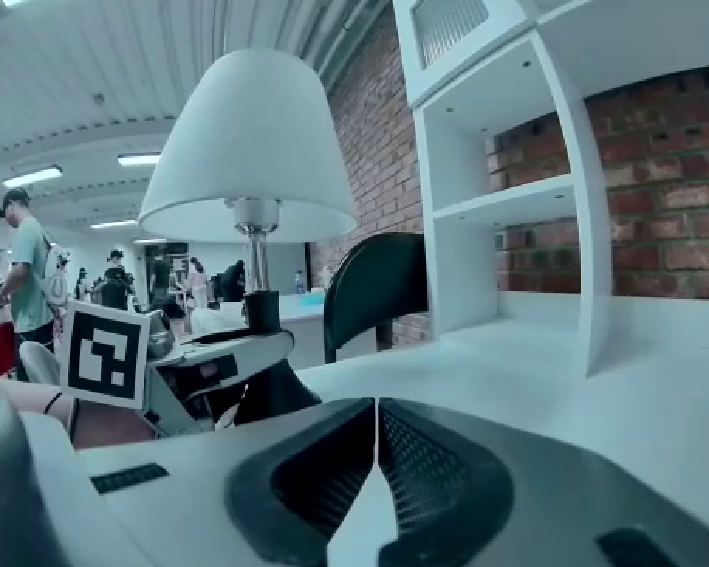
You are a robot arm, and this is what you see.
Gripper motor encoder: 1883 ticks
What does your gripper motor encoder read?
1883 ticks
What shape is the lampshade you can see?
It is a cone with its top cut off, wider at the bottom.
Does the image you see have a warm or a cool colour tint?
Cool
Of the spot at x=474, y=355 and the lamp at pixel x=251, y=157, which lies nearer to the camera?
the lamp at pixel x=251, y=157
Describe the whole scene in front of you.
A lamp with a pale shade stands near a white desk with open shelves, and a black chair back is visible behind it. A brick wall runs along the right side, while several people stand in the background on the left under ceiling lights. Dark gripper fingers and a square black-and-white marker are in the foreground.
